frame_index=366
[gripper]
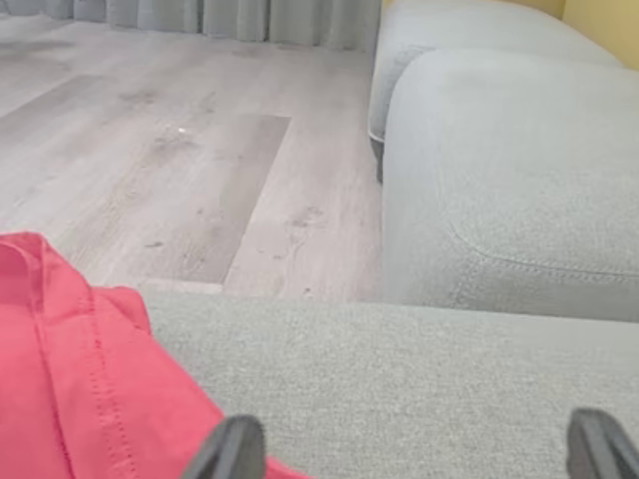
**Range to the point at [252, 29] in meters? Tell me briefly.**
That's 3.77 meters.

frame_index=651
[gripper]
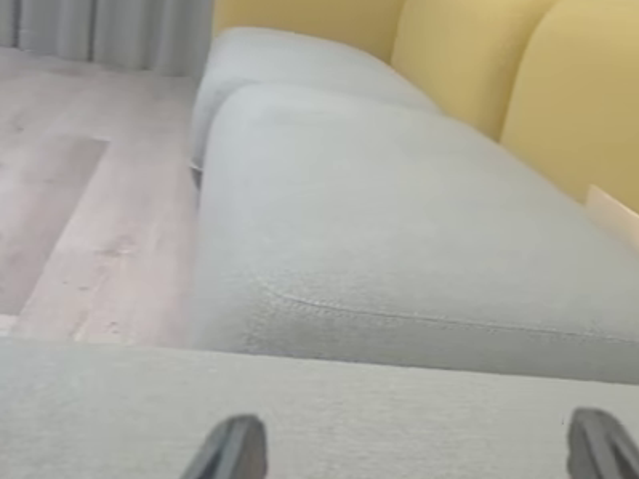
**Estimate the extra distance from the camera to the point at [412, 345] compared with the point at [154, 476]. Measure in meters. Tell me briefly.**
0.36 meters behind.

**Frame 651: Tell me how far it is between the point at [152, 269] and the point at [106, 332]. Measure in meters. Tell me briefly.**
Looks like 0.29 meters.

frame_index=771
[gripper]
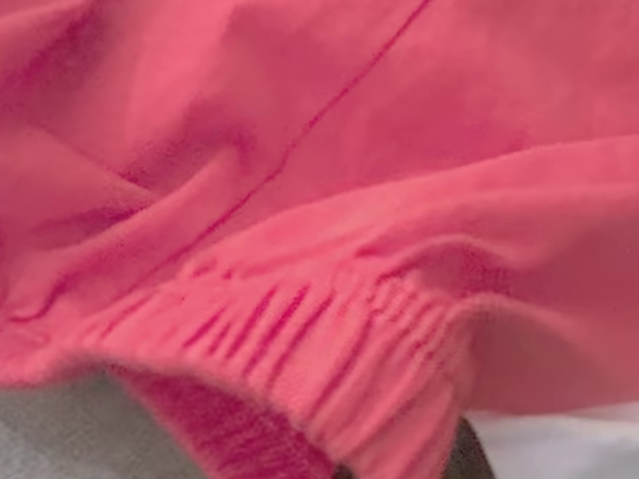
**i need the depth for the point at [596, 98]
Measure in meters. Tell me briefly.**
It's 0.17 meters away.

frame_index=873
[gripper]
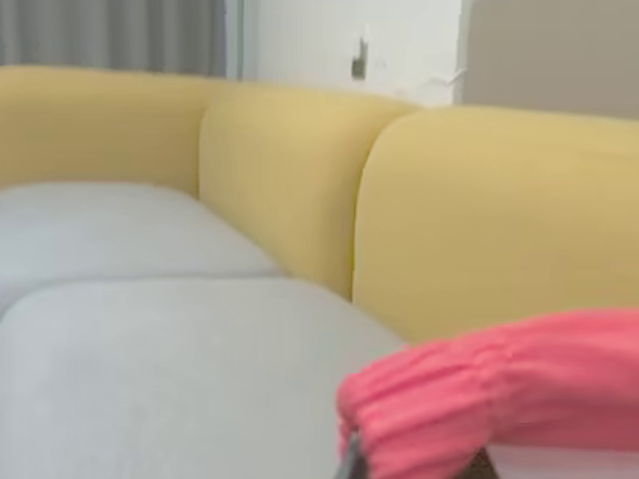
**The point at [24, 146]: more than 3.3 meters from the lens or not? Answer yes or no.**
no

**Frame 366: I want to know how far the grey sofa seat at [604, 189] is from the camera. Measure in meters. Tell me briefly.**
0.77 meters.

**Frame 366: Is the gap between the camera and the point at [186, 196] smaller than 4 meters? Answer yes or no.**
yes

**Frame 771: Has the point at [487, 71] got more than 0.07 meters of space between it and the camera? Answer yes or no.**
yes

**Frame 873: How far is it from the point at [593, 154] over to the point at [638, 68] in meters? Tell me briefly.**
roughly 0.39 meters

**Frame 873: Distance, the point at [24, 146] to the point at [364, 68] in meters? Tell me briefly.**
1.06 meters

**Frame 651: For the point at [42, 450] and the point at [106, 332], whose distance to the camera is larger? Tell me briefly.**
The point at [106, 332].

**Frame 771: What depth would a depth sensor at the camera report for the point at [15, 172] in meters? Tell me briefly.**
Depth: 0.14 meters.

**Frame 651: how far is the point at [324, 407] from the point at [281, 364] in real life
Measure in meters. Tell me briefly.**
About 0.06 meters apart.

